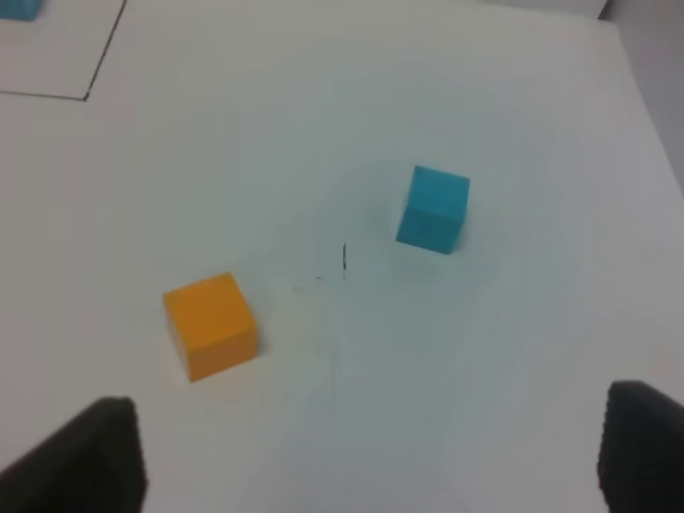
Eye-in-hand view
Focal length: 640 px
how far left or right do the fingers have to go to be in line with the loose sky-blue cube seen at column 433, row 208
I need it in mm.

right by 60 millimeters

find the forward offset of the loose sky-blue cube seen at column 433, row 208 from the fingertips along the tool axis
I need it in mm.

315 millimeters

